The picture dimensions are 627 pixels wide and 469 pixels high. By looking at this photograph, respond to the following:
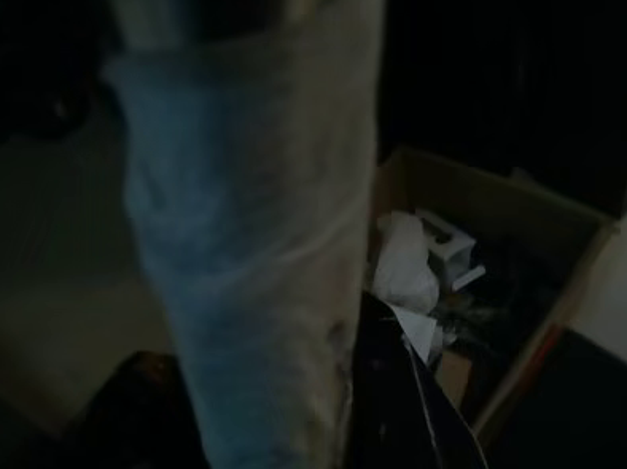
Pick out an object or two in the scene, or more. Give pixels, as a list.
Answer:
- pale wrapped handle (247,337)

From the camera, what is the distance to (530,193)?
30.47 inches

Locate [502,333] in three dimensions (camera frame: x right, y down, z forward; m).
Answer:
(0.213, 0.112, 0.739)

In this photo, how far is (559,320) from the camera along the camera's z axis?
745mm

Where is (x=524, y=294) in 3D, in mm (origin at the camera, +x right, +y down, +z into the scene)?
(254, 74, 791)

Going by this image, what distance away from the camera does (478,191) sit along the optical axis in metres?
0.81

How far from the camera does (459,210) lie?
0.85 metres

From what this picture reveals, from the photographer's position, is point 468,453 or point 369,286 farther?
point 369,286

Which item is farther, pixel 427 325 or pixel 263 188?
pixel 427 325

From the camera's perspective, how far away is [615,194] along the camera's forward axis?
2.859 ft

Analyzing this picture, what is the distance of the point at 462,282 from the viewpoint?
0.78 meters

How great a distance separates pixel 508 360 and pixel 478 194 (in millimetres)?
231

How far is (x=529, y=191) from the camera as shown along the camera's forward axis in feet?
2.54

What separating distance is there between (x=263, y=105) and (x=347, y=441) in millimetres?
34

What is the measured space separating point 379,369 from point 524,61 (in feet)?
2.68

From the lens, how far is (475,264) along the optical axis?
806mm

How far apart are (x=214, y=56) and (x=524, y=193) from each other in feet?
2.53

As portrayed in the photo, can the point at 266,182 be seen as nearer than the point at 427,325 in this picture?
Yes
